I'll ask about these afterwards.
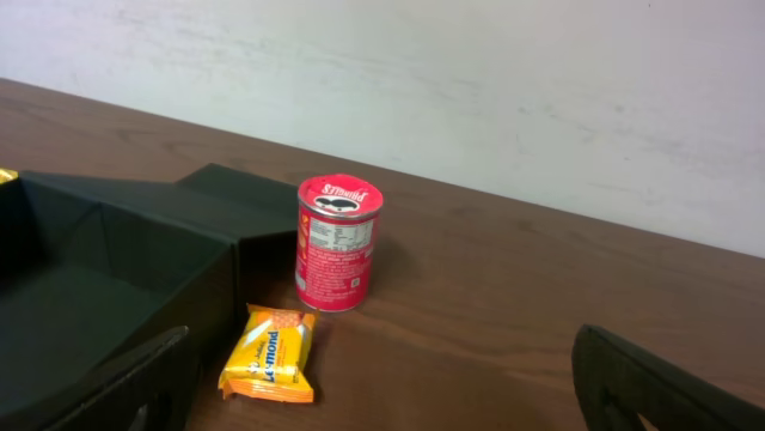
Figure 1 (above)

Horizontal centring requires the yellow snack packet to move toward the right.
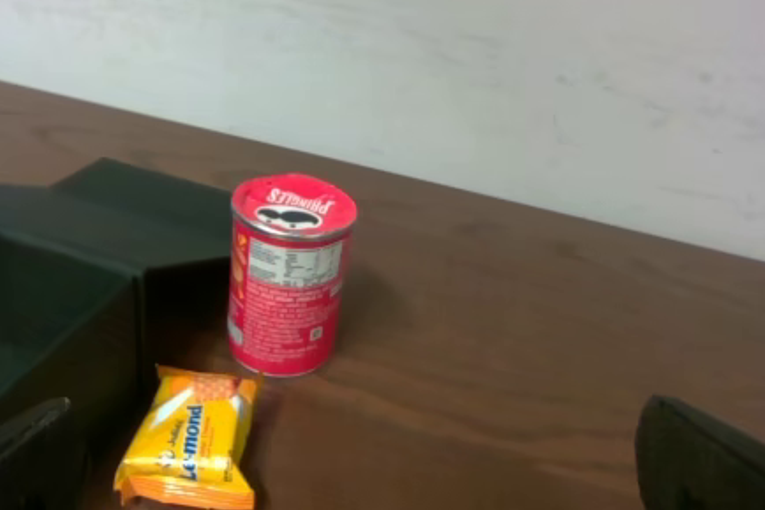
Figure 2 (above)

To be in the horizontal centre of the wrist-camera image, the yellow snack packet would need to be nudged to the right.
